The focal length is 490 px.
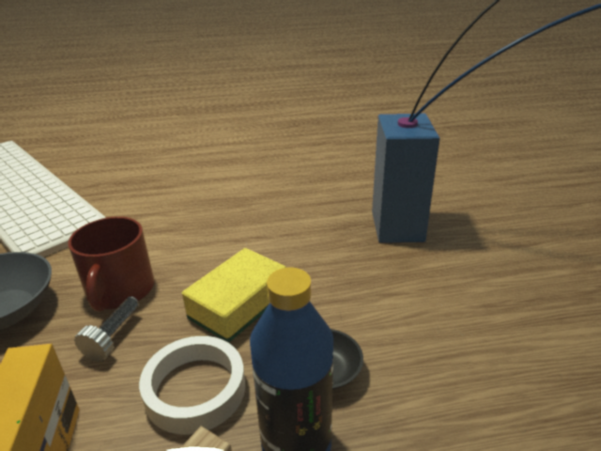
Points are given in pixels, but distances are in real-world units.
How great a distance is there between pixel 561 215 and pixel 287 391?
566 millimetres

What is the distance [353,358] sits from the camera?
498 mm

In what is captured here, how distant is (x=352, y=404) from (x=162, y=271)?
0.31m

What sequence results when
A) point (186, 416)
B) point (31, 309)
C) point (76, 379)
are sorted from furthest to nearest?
point (31, 309), point (76, 379), point (186, 416)

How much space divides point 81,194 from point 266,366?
60.5 cm

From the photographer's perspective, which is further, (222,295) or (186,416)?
(222,295)

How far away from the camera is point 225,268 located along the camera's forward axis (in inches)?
22.84

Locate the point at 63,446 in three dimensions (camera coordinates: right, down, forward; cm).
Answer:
(-20.3, 18.9, 42.3)

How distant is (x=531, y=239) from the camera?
2.246 ft

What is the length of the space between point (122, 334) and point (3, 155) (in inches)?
22.55

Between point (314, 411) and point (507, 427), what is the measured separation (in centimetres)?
19.3

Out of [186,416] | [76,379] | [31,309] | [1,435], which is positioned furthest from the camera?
[31,309]

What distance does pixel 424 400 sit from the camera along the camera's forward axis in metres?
0.47

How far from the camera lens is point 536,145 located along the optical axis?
3.100 feet

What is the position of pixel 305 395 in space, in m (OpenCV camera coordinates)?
(0.004, 0.122, 0.355)

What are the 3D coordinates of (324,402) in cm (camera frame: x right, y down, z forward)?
(1.8, 13.4, 37.4)

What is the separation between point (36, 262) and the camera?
0.61 metres

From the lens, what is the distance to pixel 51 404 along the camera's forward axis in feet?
1.33

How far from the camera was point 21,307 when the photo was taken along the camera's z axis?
53.1 cm

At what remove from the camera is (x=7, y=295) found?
1.981 ft

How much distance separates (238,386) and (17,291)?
33.5 centimetres

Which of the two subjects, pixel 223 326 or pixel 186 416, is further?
pixel 223 326
